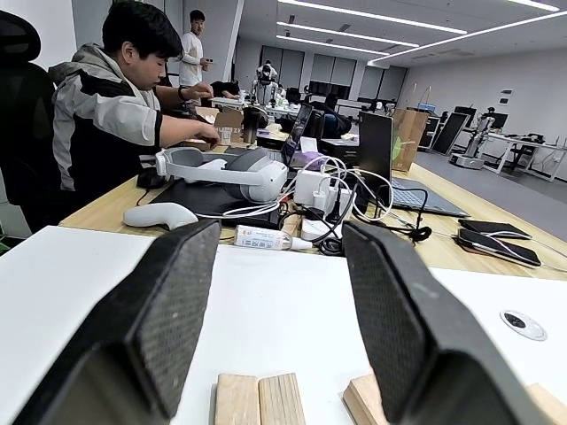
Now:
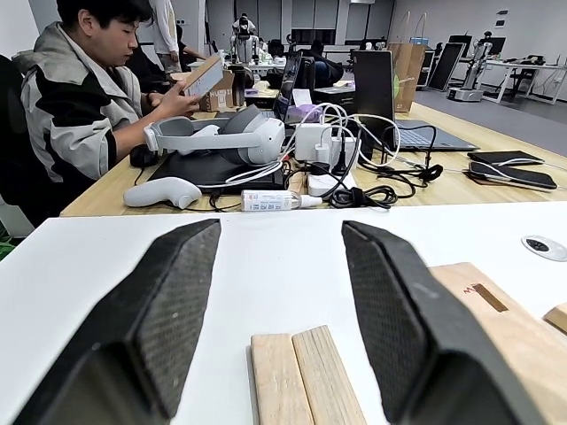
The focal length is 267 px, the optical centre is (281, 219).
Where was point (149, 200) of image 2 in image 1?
[147, 222]
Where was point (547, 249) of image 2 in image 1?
[524, 326]
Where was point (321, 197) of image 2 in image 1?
[311, 242]
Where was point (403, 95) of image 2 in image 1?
[404, 155]
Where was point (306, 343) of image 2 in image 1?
[272, 390]
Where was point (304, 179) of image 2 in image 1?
[298, 222]
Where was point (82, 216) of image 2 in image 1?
[80, 228]
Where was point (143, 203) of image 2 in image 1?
[141, 223]
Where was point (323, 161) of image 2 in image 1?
[319, 208]
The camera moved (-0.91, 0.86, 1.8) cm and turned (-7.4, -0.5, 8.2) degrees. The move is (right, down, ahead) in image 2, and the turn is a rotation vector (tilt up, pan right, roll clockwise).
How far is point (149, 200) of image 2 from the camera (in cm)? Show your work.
Same point in image 1: (147, 222)
Lens distortion: small
Corrected for the turn = (147, 222) rotated by (7.4, 0.5, -8.2) degrees = (149, 207)
Disparity in y = 207 − 200 = 7 px, too small to triangulate
Depth by eye ≈ 45.8 cm
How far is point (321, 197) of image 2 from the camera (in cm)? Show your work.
Same point in image 1: (311, 242)
Lens distortion: small
Corrected for the turn = (311, 242) rotated by (7.4, 0.5, -8.2) degrees = (314, 203)
Disparity in x = 314 − 321 = -7 px, too small to triangulate
Depth by eye ≈ 47.7 cm
